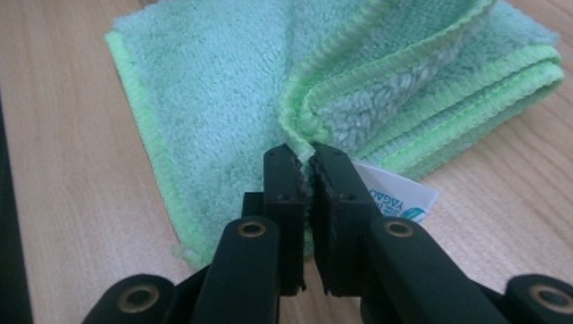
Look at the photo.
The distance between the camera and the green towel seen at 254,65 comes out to 4.7 inches.
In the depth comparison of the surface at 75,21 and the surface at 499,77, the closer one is the surface at 499,77.
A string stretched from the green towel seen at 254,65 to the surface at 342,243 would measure 2.9 inches.
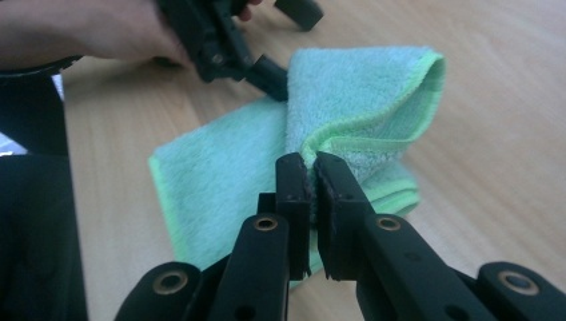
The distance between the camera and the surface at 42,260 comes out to 8.3 inches.
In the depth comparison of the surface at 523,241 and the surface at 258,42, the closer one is the surface at 523,241.
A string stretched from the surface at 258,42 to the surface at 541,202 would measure 9.6 inches.
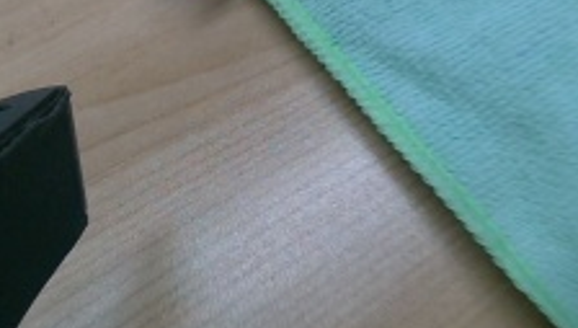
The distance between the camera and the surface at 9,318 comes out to 2.9 inches.
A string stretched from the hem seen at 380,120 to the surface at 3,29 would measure 4.0 inches.
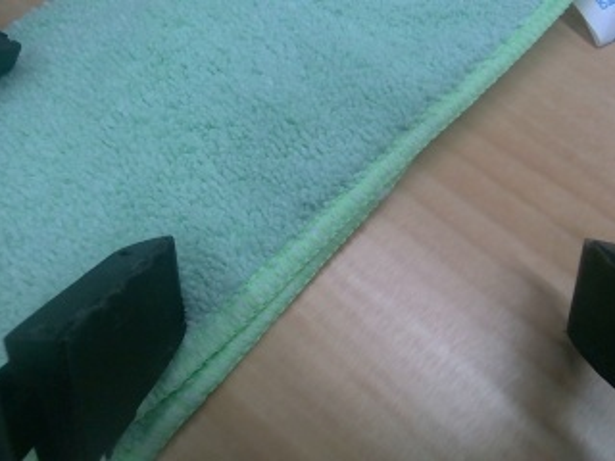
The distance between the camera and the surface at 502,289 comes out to 3.9 inches.
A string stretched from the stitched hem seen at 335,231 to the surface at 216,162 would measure 1.3 inches.
